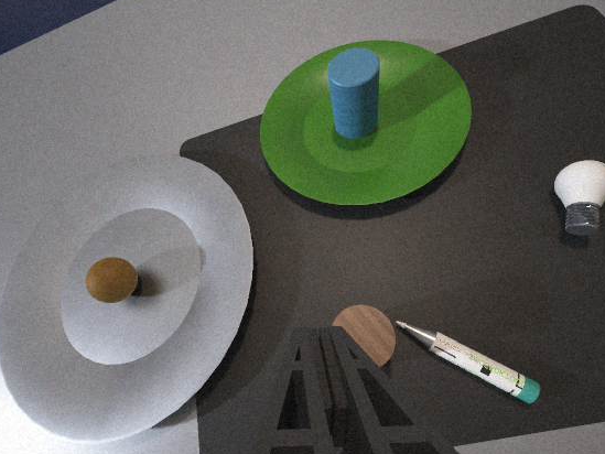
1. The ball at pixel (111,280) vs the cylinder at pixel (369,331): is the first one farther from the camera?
yes
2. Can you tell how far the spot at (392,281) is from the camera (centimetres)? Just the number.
24.3
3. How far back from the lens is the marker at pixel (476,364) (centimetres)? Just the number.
20.0
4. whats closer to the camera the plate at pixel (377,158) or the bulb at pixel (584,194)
bulb
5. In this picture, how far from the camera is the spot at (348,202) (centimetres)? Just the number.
25.7
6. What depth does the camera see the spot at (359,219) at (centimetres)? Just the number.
26.8
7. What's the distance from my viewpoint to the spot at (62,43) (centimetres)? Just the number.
48.1
